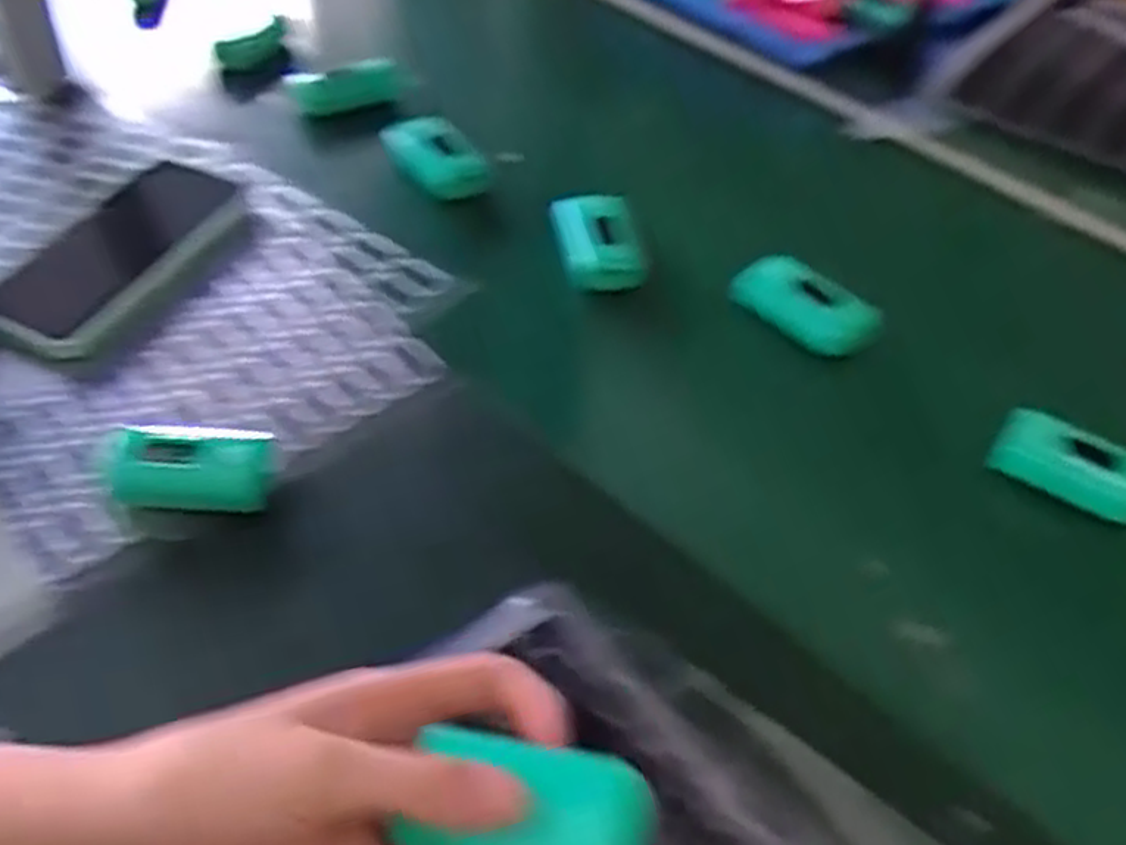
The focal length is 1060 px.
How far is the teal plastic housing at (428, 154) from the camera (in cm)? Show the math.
Endpoints: (401, 121), (475, 197)
Actual span: about 6.7 cm
Span in pixels = sqrt((475 - 401)^2 + (197 - 121)^2) = 106 px
Distance = focal length * actual span / span in pixels = 1060 * 6.7 / 106 = 67.0 cm
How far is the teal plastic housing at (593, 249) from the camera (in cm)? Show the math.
Endpoints: (586, 194), (614, 292)
Actual span: about 5.9 cm
Span in pixels = sqrt((614 - 586)^2 + (292 - 194)^2) = 102 px
Distance = focal length * actual span / span in pixels = 1060 * 5.9 / 102 = 61.3 cm
